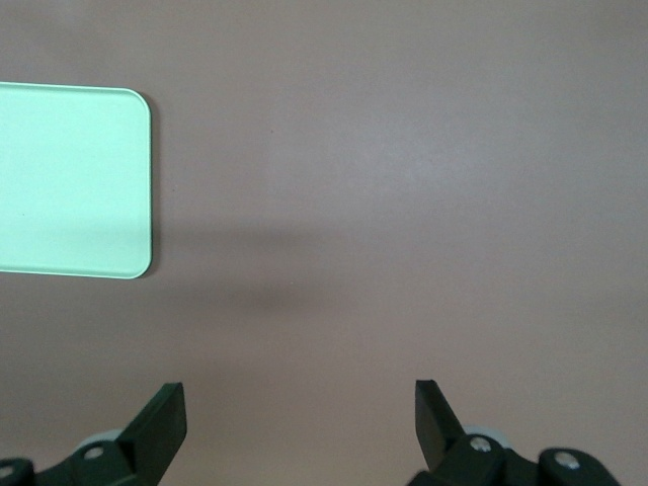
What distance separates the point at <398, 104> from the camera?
about 20.9in
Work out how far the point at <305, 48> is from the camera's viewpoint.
about 20.6in
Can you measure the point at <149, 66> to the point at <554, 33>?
about 21.5in
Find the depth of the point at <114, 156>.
about 21.6in
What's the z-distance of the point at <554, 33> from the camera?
about 20.2in
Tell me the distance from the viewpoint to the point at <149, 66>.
about 21.0in
